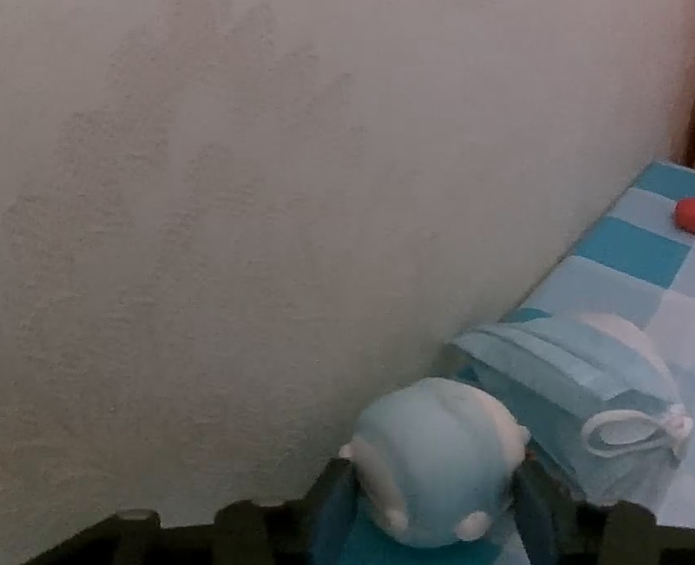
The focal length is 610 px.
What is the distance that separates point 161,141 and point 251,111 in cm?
2.1

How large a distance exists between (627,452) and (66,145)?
16.4 cm

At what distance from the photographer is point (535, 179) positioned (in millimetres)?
244

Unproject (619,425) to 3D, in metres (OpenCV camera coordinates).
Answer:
(0.077, 0.040, 0.159)

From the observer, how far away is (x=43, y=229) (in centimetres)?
9.0

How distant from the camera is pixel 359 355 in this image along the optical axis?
18.1 cm

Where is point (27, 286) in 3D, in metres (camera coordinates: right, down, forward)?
(-0.053, 0.000, 0.090)

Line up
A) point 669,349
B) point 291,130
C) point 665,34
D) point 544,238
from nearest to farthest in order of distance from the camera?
point 291,130 < point 669,349 < point 544,238 < point 665,34

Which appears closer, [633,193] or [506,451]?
[506,451]

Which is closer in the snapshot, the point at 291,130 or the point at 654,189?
the point at 291,130

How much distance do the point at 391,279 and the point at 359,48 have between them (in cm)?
7.1

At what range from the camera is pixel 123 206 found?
10.1 cm

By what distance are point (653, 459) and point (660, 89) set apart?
1.000 feet

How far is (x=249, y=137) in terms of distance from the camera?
0.390 ft

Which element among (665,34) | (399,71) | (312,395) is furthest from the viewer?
(665,34)

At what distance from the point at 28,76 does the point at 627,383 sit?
167 millimetres

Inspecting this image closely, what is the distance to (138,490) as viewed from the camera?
0.12 m

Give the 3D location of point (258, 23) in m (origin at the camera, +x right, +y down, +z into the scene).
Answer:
(-0.018, -0.049, 0.109)

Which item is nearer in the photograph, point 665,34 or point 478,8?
point 478,8

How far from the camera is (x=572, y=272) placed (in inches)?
11.55

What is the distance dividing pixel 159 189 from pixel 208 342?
0.124 ft

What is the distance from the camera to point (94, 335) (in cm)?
10.5

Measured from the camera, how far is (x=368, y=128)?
14.8 cm
